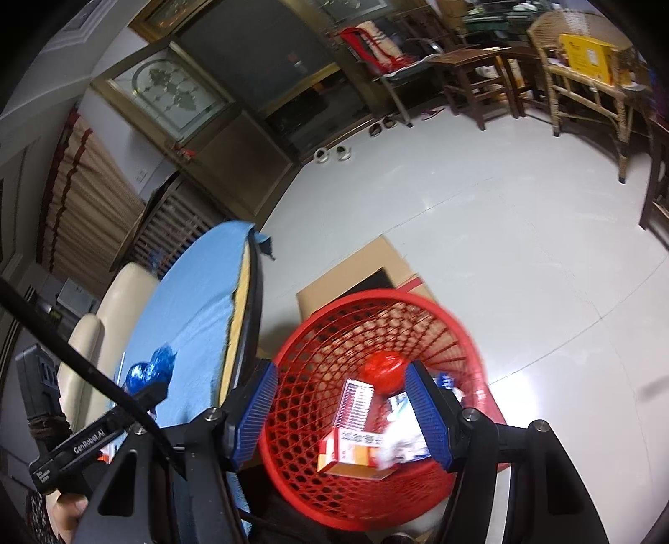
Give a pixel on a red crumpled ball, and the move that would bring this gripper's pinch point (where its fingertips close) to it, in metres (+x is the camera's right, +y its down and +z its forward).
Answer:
[382, 370], offset (0.054, 0.059, 0.181)

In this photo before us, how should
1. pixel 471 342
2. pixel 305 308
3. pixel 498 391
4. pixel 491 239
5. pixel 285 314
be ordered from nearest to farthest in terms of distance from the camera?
pixel 471 342
pixel 305 308
pixel 498 391
pixel 491 239
pixel 285 314

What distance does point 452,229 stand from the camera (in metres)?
0.986

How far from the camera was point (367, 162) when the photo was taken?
1.698 m

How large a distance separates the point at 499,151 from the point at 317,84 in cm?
193.4

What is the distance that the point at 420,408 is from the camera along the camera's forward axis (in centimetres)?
9.8

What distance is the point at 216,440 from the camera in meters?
0.068

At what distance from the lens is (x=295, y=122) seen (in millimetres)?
2219

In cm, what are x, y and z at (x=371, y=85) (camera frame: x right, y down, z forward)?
(30.3, -194.1, 178.7)

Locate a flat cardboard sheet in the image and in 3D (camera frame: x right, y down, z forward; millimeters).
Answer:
[355,272], at (32, -43, 495)

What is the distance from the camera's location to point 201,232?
206.6 cm

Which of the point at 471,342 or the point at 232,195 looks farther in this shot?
the point at 232,195

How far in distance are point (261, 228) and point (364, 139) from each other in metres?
1.220

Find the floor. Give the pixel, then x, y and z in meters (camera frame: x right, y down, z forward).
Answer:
(501, 209), at (0.685, -0.358, 0.881)

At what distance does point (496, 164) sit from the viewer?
1.001 m

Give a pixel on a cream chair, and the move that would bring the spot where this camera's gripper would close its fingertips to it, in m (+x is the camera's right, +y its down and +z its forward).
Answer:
(121, 301), offset (-0.947, -0.007, 0.699)

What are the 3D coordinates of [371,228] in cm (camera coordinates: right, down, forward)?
(16.9, -33.9, 128.2)

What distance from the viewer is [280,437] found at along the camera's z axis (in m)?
0.263

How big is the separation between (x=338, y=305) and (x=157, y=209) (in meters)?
2.279

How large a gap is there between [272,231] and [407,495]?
1.964m

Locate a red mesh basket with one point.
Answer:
(468, 335)

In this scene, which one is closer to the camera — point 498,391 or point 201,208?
point 498,391
